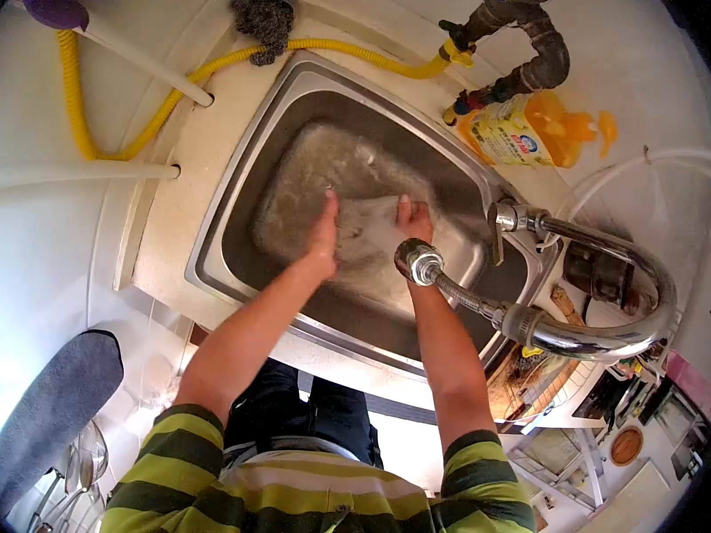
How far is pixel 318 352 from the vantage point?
19.39 inches

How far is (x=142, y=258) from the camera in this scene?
0.382 metres

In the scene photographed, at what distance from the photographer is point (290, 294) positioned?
37.3 centimetres

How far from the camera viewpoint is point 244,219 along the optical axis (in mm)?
559

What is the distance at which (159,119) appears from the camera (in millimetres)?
264

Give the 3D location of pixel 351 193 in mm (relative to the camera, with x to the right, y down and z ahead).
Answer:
(-7, -166, 607)

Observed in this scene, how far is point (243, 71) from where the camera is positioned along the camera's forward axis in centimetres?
31.9

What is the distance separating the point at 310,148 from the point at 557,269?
0.648 meters

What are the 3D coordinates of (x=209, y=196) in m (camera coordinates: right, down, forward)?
(-0.228, -0.110, 0.373)

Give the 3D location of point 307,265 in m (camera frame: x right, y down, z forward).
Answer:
(-0.068, -0.001, 0.384)

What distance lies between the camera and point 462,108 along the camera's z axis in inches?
10.62

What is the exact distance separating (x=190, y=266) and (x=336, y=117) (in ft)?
1.401

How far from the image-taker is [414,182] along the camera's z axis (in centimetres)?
61.6

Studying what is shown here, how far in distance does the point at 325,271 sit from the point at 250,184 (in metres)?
0.282

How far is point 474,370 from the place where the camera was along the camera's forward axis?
35.7 cm

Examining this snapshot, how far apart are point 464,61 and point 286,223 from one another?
1.655ft

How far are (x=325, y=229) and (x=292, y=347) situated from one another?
23.4 centimetres

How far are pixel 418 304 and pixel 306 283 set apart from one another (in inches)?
7.43
